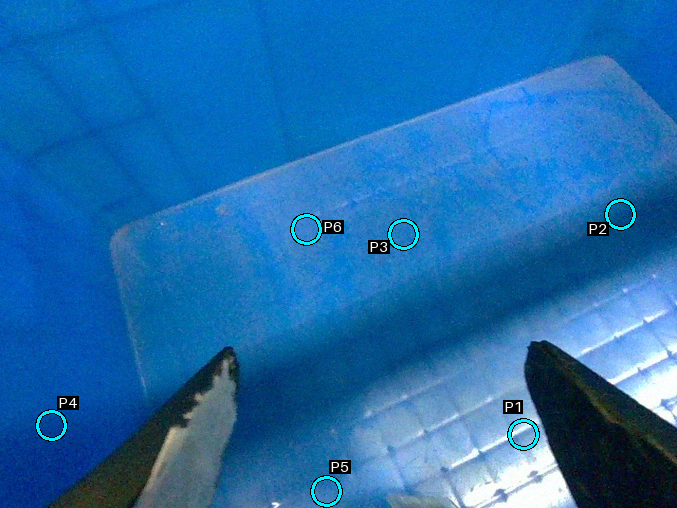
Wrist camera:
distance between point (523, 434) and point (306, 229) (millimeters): 173
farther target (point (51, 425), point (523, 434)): point (523, 434)
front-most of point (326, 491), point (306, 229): point (326, 491)
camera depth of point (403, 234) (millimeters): 276
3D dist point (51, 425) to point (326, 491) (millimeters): 130
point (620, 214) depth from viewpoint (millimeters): 284
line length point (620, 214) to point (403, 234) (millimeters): 147
